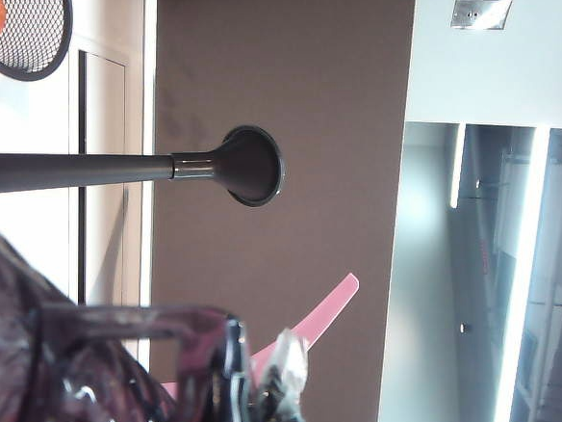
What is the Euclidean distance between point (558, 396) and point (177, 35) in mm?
Straight line: 4152mm.
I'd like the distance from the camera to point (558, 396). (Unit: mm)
Estimated at 3501mm.
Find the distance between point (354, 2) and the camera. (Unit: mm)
It's roughly 537mm from the lens.
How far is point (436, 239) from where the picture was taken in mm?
Maybe 4305mm.
